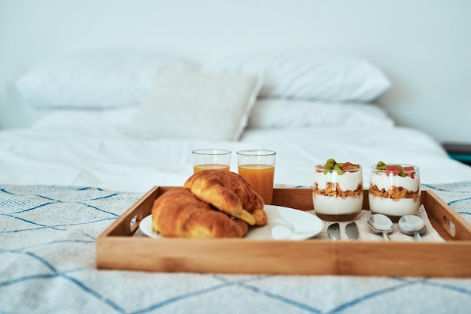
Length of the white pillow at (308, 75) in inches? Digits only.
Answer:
23.6
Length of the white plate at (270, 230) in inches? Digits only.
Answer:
10.4
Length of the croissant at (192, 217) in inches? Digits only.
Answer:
5.1
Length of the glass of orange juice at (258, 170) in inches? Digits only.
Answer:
3.7
